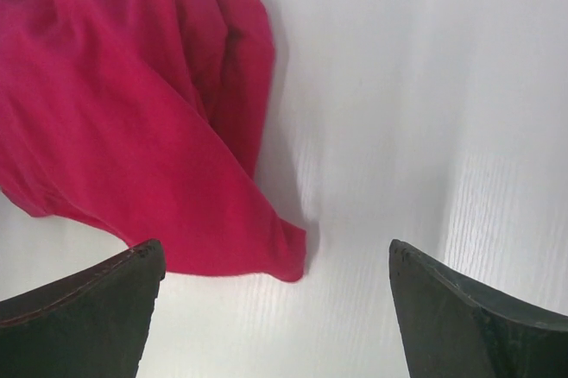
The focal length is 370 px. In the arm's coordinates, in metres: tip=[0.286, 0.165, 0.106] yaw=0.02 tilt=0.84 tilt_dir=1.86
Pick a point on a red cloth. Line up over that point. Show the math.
Red cloth: at (104, 114)
Where the gripper would land: (322, 221)
Offset right in the picture ≈ -0.109 m
Offset up in the picture ≈ 0.064 m
Picture right, in the arm's axes = (cos(yaw), sin(yaw)) = (cos(0.02), sin(0.02)) = (1.000, 0.020)
Picture up, in the arm's axes = (-sin(yaw), cos(yaw)) = (-0.020, 1.000)
Move = offset right × picture right + offset up × picture up = -0.109 × (1.000, 0.020) + 0.064 × (-0.020, 1.000) = (-0.110, 0.062) m
New position = tip + move = (0.286, 0.165) + (-0.110, 0.062) = (0.176, 0.227) m
Length of the move = √((-0.110)² + 0.062²) = 0.126 m
Lined up before the move (within 0.02 m)? 0.126 ≥ 0.02, so no
